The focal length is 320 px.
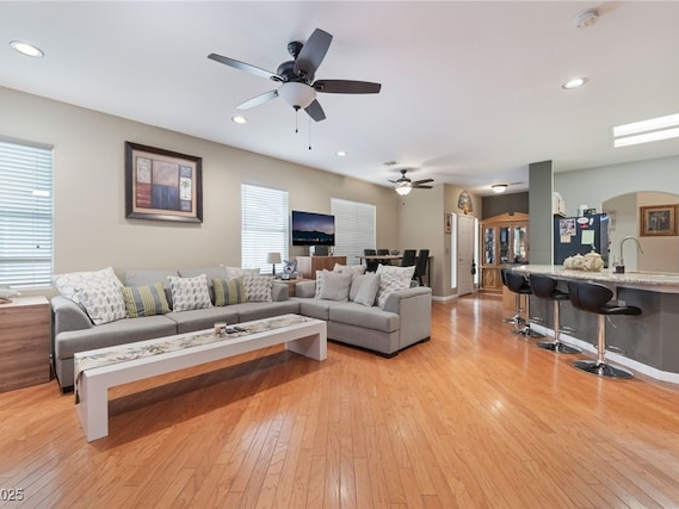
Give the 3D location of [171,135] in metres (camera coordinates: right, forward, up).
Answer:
(-2.30, 4.28, 1.63)

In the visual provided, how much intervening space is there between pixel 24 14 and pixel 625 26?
4238mm

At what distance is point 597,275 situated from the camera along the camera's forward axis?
338 cm

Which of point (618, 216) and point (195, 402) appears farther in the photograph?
point (618, 216)

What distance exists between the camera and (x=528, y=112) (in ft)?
12.1

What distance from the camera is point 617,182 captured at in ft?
19.7

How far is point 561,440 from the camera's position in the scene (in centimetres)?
206

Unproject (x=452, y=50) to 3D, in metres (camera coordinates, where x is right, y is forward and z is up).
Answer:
(0.91, 2.54, 1.64)

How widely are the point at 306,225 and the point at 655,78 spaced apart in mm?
4768

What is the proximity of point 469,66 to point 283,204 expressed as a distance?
3740mm

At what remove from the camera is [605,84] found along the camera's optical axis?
10.1 ft

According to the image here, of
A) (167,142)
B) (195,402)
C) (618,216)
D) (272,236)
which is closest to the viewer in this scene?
(195,402)

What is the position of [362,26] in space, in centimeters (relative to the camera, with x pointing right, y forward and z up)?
(16, 227, 164)

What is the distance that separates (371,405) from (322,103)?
3.06 metres

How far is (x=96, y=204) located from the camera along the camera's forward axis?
144 inches

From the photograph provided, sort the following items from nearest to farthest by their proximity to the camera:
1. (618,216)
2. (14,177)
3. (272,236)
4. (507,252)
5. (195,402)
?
(195,402)
(14,177)
(272,236)
(618,216)
(507,252)

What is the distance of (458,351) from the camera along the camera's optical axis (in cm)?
386

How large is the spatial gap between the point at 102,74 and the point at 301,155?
2.94 m

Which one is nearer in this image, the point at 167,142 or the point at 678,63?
the point at 678,63

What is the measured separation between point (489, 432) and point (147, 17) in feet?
12.1

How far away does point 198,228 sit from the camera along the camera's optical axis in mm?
4604

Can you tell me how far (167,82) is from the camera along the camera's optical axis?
3.03 meters

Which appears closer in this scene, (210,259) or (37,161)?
(37,161)
